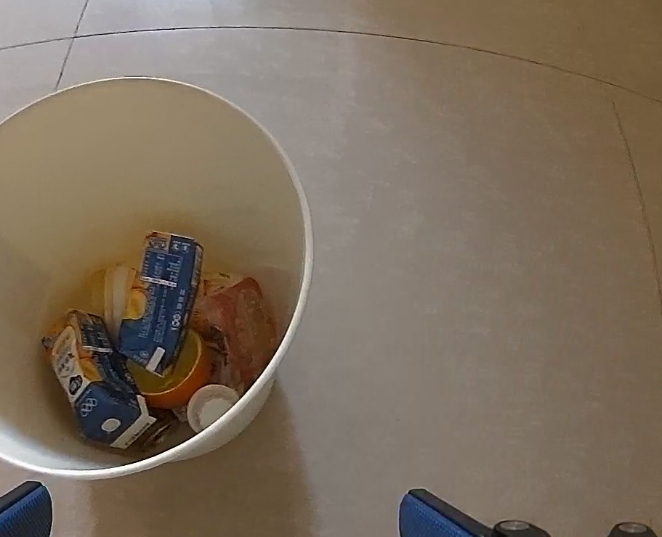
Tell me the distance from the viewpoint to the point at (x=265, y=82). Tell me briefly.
Approximately 59.9 cm.

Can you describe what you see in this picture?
A round, pale bin holding blue cartons, a pinkish wrapper and other discarded items stands on a beige tiled floor, with parts of a blue-and-black gripper at the bottom edge.

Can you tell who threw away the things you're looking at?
No, the photo can't show that

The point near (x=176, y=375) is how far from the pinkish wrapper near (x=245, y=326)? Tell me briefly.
6.0 cm

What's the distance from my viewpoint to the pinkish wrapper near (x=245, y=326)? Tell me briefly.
37.8 cm or so.

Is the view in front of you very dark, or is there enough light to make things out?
Enough light to see clearly

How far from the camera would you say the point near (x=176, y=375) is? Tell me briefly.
Maybe 36.4 cm.

